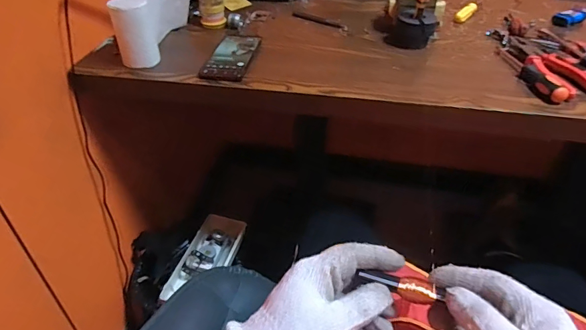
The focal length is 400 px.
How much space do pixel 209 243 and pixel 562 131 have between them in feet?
3.014

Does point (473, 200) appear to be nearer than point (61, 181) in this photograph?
No

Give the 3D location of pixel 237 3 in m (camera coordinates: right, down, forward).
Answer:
(-0.124, -0.358, 0.876)

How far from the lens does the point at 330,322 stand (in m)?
0.328

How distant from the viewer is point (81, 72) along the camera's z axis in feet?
2.107

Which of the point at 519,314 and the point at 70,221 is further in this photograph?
the point at 70,221

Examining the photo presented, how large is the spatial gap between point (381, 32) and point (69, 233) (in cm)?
70.5

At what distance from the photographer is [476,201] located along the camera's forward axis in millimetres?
1196

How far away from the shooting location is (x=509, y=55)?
0.700m

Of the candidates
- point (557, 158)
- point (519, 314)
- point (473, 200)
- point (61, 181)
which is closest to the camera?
point (519, 314)

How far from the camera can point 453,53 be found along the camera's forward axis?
0.706 meters

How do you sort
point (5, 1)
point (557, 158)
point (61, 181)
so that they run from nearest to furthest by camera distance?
1. point (5, 1)
2. point (61, 181)
3. point (557, 158)

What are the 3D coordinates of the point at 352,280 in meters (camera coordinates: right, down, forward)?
(0.053, 0.103, 0.364)

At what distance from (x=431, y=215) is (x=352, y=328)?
101.3cm

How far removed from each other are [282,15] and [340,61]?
0.739ft

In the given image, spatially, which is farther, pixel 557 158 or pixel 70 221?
pixel 557 158

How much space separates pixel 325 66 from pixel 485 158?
68.9 centimetres

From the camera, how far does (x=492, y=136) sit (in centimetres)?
111.9

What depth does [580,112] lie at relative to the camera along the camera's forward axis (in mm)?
582

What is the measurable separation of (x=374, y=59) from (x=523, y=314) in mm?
494

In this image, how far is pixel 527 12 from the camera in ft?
2.779

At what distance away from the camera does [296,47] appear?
28.23 inches

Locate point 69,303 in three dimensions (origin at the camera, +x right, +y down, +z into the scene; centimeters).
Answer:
(-43.5, 26.9, 77.3)
